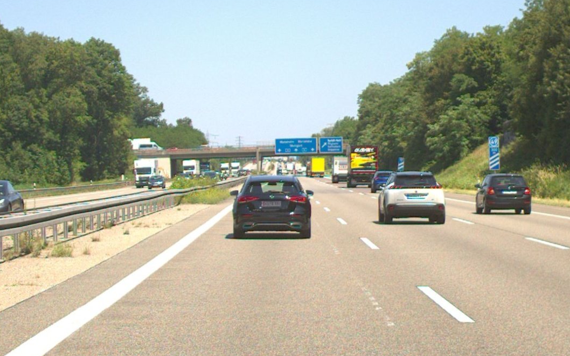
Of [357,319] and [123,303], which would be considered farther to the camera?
[123,303]

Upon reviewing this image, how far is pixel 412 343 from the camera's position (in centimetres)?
1699

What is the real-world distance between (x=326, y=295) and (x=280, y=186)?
16395mm

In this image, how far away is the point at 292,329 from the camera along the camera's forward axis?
60.5ft

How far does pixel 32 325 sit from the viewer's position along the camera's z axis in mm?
19135

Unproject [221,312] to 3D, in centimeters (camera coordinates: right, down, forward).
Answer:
(-72, 150, 2076)

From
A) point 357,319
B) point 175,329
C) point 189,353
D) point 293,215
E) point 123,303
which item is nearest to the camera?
point 189,353

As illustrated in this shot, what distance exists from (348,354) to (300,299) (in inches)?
282

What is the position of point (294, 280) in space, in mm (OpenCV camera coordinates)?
(149, 1505, 27244)

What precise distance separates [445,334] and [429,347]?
1279 mm

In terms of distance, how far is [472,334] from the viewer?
1799 centimetres

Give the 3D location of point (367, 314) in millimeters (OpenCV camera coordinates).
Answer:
(914, 1500, 20353)

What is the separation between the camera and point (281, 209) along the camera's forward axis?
39513mm

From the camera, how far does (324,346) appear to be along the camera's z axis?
16.7 meters

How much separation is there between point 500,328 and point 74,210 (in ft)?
76.9

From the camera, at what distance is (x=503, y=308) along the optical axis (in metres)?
21.6

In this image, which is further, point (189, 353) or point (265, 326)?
point (265, 326)

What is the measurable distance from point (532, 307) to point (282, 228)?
18603 millimetres

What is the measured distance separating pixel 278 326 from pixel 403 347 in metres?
2.55

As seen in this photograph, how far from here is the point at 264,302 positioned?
881 inches

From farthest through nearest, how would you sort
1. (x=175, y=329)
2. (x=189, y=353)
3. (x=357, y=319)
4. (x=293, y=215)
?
(x=293, y=215) > (x=357, y=319) > (x=175, y=329) > (x=189, y=353)

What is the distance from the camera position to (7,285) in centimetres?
2586

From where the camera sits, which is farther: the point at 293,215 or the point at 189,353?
the point at 293,215
